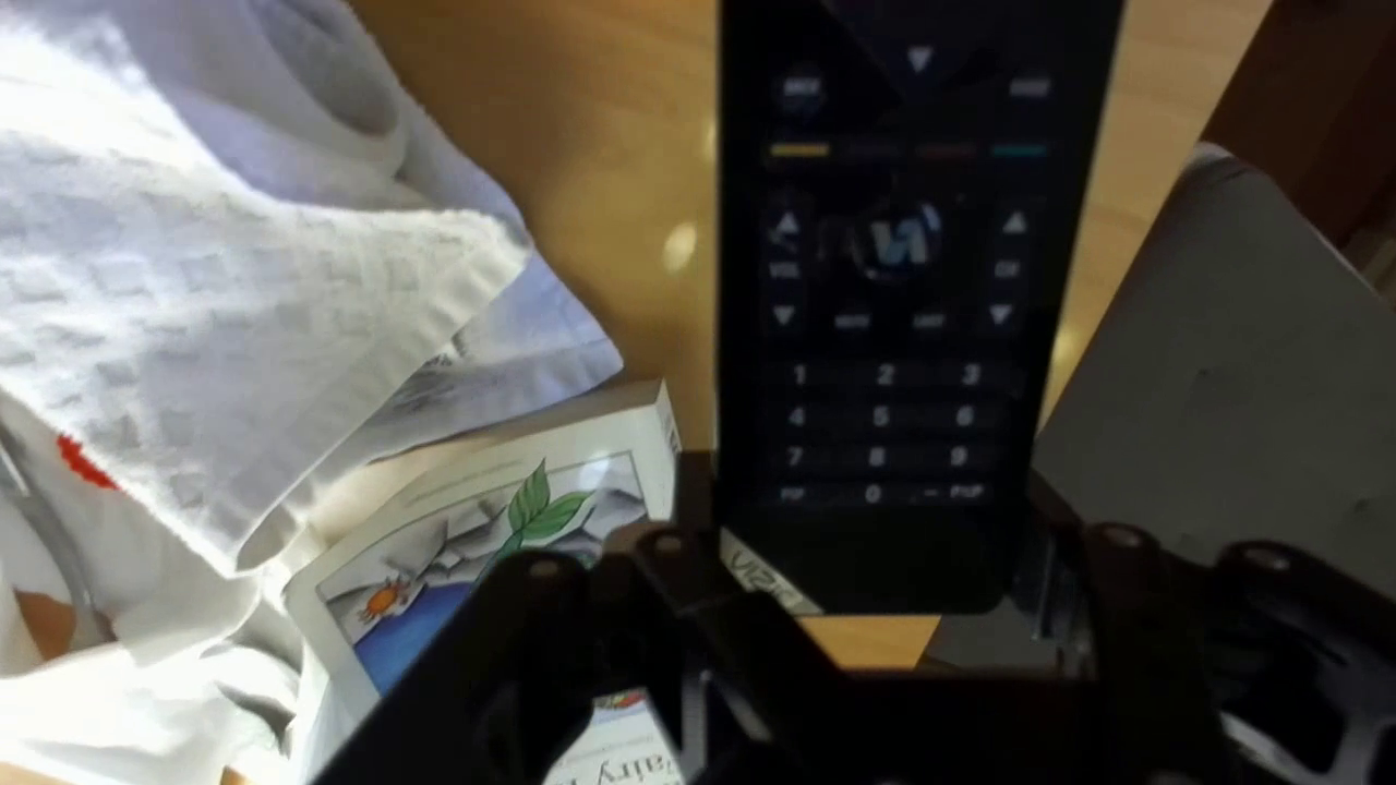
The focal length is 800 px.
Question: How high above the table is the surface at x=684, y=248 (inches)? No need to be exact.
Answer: 0 inches

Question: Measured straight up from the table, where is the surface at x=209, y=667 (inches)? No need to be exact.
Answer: 1 inch

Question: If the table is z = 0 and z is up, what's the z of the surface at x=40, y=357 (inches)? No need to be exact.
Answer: 2 inches

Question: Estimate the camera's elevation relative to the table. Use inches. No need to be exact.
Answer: 10 inches

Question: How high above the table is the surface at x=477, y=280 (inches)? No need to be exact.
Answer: 1 inch

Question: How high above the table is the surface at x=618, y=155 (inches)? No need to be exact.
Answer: 0 inches

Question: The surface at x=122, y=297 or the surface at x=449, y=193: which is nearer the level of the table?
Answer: the surface at x=449, y=193

